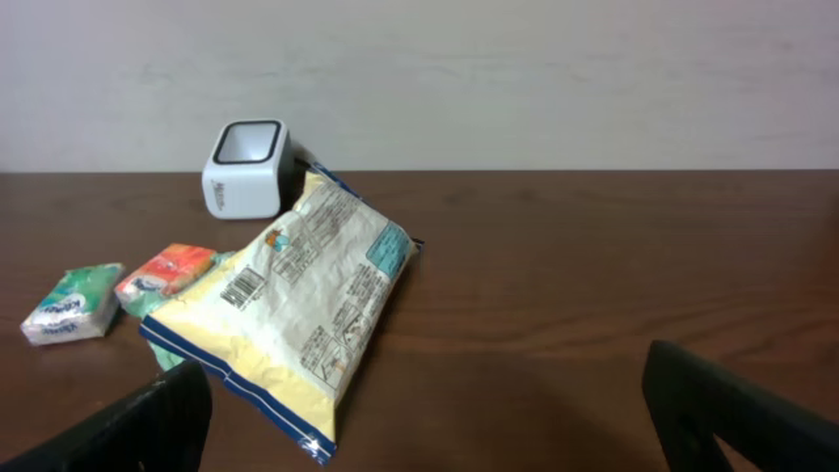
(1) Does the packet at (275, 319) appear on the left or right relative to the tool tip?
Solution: left
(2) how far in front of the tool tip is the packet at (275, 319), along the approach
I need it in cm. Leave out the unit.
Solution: 14
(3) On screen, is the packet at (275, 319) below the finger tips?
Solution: no
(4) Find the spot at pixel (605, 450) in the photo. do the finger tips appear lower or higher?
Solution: higher
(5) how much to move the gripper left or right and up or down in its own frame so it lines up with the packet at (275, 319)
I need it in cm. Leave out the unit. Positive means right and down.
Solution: (-9, 8)
